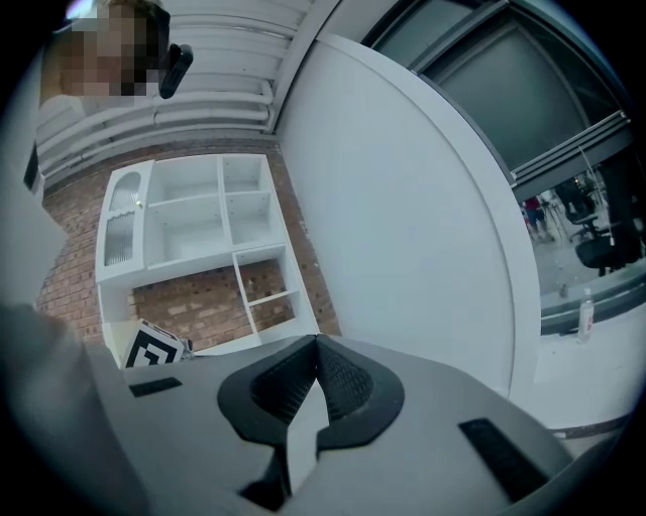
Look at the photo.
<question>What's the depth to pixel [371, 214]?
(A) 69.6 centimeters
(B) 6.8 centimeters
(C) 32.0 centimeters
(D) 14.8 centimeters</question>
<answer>A</answer>
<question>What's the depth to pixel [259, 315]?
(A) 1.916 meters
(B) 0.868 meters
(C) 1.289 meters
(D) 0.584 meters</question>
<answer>B</answer>
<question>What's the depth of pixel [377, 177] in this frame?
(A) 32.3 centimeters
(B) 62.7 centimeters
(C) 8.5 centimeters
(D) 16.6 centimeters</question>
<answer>B</answer>
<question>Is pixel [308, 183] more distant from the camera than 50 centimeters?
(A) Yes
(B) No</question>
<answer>A</answer>
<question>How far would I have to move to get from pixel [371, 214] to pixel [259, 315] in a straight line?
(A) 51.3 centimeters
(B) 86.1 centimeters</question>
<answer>B</answer>
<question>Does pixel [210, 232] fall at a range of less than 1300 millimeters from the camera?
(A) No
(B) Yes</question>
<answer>B</answer>
